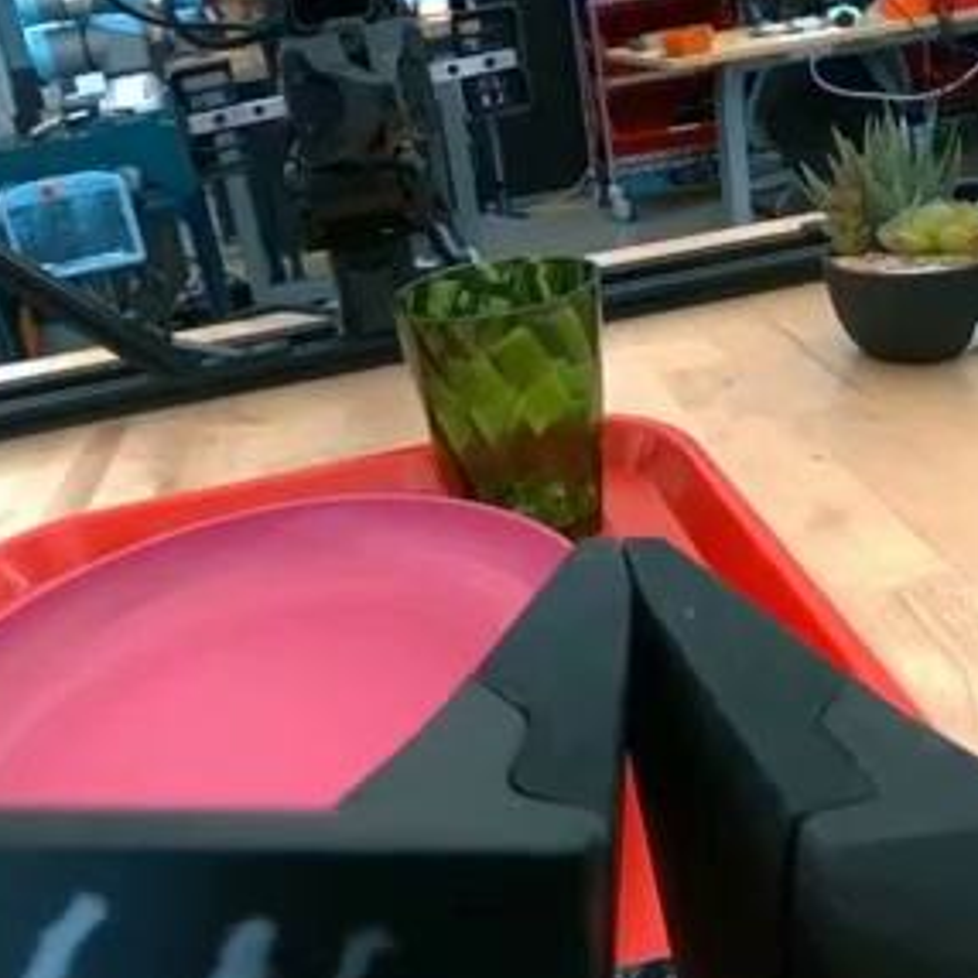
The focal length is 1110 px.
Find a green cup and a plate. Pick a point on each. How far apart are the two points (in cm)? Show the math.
Green cup: pixel (497, 319), depth ≈ 43.3 cm
Plate: pixel (217, 675), depth ≈ 41.0 cm
Difference in the image plane ≈ 16.9 cm
Depth difference = 43.3 − 41.0 = 2.3 cm
Straight-line distance = √(difference in the image plane² + depth difference²) = √(16.9² + 2.3²) = 17.1 cm
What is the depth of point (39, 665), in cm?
39.9
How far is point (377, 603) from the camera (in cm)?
43.5
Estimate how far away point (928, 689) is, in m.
0.360
